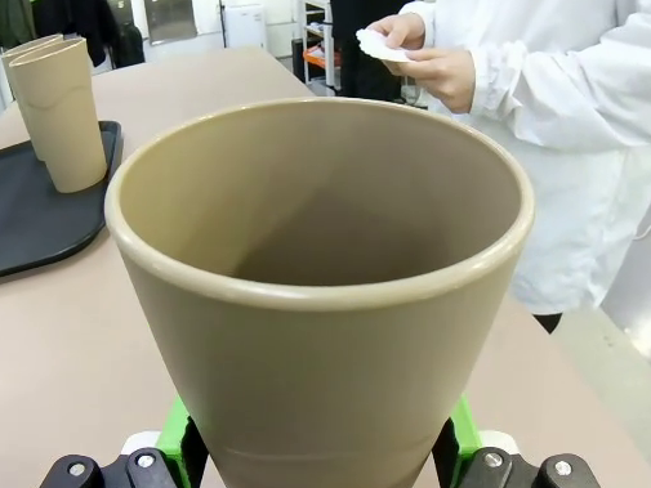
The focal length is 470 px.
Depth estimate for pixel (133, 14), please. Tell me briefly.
The z-distance from the camera to pixel (133, 14) is 138.6 in.

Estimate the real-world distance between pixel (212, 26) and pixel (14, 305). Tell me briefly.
Between pixel (212, 26) and pixel (14, 305), the distance is 164.4 in.

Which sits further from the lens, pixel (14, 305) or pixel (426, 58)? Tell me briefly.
Of the two, pixel (426, 58) and pixel (14, 305), the farther is pixel (426, 58).

